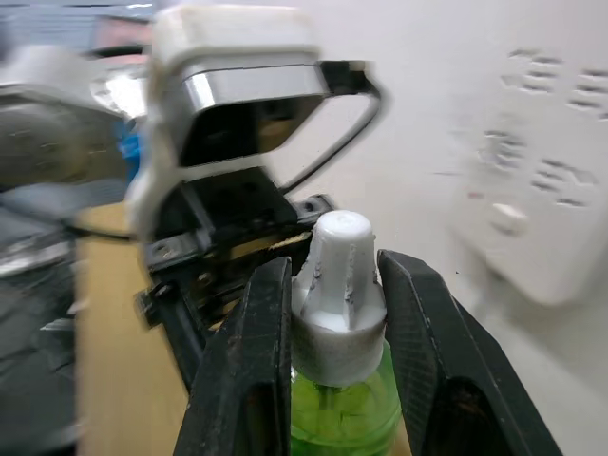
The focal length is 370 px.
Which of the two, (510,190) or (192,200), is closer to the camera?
(192,200)

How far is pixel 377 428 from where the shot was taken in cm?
10.8

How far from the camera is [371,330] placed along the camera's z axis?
0.289 feet

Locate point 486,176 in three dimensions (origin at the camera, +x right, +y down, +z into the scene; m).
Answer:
(0.113, -0.032, 0.231)

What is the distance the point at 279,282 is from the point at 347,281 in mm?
16

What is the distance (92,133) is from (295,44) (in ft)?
0.43

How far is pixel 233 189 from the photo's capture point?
0.460ft

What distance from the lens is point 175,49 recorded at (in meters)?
0.09

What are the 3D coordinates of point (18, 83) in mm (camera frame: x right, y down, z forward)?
(-129, -65, 165)

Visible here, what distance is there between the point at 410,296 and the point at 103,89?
18.4cm

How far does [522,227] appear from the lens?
0.20 metres

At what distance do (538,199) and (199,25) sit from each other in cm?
18.0

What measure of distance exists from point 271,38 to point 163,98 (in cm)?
3.5

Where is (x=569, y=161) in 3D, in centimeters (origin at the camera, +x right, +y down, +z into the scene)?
(12.4, -3.1, 17.3)

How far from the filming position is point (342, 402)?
0.343ft

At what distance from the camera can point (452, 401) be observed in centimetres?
6.1

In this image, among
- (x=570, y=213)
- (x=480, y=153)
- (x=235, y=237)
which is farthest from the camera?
(x=480, y=153)

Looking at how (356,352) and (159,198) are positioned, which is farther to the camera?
(159,198)

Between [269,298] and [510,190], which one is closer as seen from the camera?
[269,298]

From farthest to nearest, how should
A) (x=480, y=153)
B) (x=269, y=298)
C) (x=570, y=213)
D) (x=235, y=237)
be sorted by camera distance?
1. (x=480, y=153)
2. (x=570, y=213)
3. (x=235, y=237)
4. (x=269, y=298)

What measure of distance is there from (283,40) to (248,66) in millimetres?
13

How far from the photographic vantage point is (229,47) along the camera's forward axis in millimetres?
95

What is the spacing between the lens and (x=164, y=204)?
0.14 m
